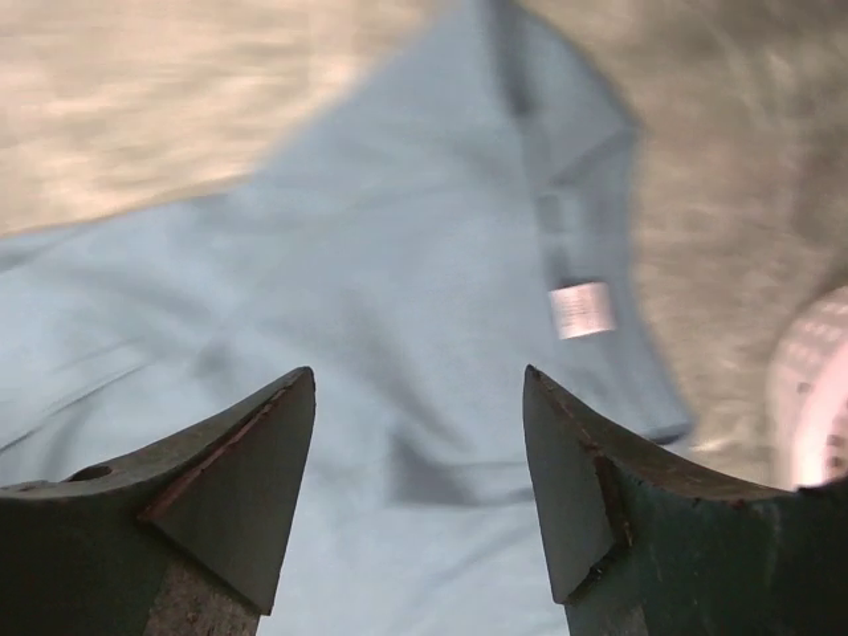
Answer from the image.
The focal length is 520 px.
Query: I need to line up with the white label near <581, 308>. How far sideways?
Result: Right: 80 mm.
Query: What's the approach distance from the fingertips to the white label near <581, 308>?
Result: About 95 mm.
